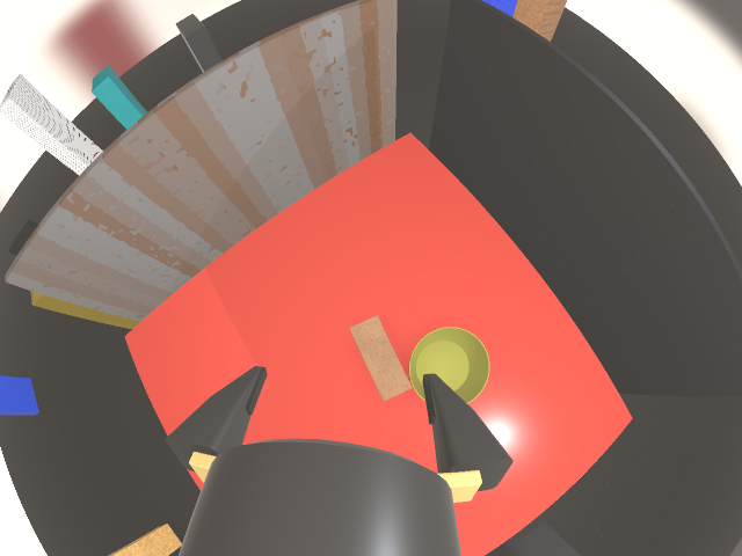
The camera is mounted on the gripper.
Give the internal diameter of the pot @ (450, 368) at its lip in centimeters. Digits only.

15.1

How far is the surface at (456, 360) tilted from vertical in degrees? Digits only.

90

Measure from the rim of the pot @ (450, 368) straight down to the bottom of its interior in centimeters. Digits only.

8.0

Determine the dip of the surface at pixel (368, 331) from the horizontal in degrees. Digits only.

0

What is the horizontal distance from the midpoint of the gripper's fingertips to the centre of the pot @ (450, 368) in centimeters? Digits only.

13.9

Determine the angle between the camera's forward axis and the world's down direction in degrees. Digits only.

15

